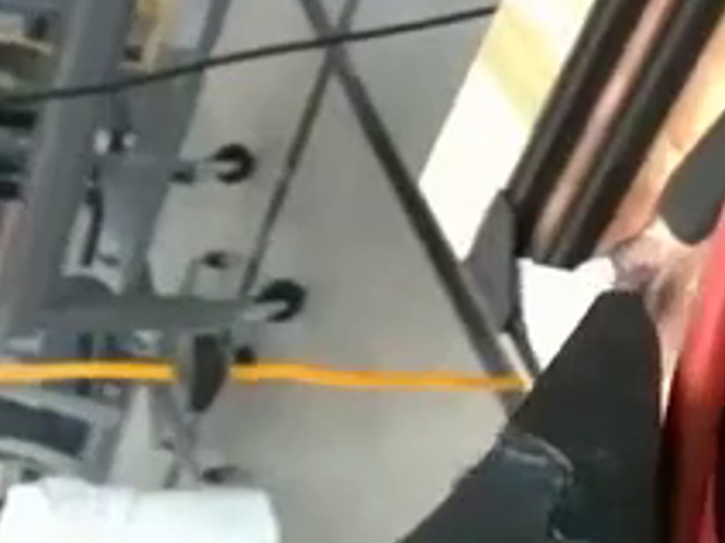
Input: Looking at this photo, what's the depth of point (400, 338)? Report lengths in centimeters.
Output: 245.3 cm.
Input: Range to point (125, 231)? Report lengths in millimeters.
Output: 2952 mm.
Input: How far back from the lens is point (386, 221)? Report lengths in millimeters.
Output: 2543 mm.
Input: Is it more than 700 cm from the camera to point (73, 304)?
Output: No.
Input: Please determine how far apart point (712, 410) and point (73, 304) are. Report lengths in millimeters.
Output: 2788 mm.
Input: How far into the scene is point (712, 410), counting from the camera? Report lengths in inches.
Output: 3.4 in.
